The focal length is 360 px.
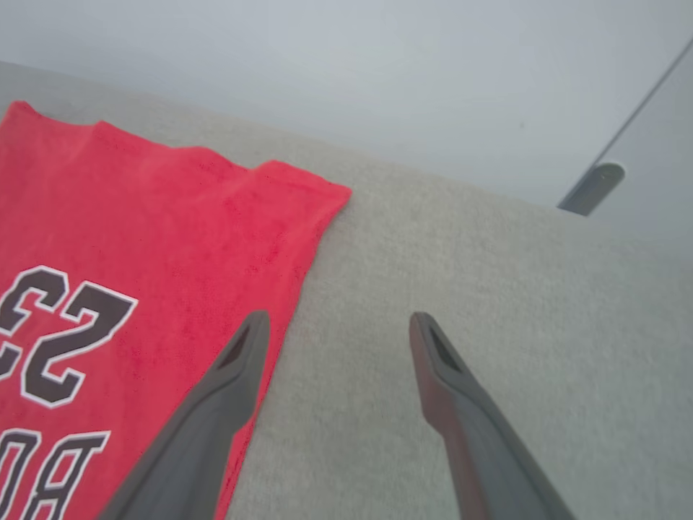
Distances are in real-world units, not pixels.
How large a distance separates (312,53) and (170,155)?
230 mm

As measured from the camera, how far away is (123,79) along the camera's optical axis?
0.548 metres

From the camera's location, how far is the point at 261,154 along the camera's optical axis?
0.338m

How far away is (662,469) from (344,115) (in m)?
0.479

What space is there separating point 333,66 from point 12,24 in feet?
1.762

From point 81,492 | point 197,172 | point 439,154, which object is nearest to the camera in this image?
point 81,492

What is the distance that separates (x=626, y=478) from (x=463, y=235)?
19.1cm

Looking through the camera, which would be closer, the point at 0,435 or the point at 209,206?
the point at 0,435

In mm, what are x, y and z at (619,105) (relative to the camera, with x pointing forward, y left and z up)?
(386, -294, 166)

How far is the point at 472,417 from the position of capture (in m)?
0.078

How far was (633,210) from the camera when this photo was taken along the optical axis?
0.542 metres

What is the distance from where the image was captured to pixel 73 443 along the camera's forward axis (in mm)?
199

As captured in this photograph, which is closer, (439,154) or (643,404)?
(643,404)

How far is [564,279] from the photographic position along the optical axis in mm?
291

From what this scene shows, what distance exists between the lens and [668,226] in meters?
0.540

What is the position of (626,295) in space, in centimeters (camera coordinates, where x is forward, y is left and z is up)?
(29.2, -22.6, -2.8)

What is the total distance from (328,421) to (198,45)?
49.8 centimetres

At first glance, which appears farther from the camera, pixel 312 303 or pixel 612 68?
pixel 612 68

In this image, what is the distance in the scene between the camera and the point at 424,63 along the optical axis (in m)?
0.411

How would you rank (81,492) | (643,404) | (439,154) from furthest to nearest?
(439,154) → (643,404) → (81,492)

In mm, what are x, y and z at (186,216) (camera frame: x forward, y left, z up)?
(284, 129, 35)

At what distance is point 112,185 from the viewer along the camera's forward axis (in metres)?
0.298

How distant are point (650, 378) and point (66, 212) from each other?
1.516 feet
